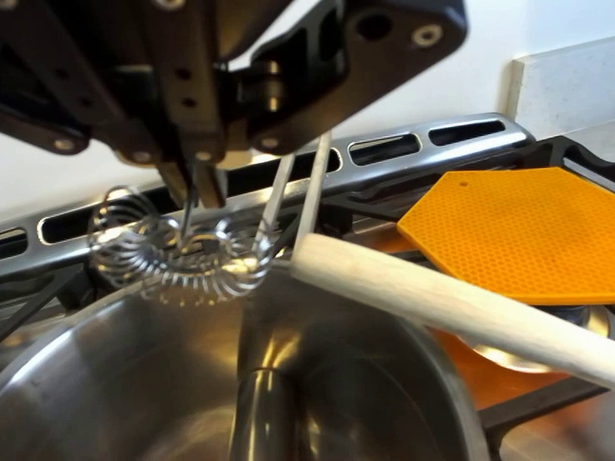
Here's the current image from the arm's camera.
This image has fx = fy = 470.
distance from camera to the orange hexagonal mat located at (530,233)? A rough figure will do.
Approximately 0.37 meters
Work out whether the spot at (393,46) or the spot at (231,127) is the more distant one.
The spot at (231,127)
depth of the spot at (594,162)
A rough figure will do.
Approximately 0.46 meters
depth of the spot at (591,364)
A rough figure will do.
Approximately 0.14 meters
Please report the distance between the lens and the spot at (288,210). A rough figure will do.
Approximately 0.44 meters
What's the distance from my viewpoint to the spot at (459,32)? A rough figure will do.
Approximately 0.08 meters
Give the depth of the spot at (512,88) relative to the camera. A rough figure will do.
Approximately 0.55 meters
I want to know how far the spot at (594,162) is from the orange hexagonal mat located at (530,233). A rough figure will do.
Approximately 0.16 meters
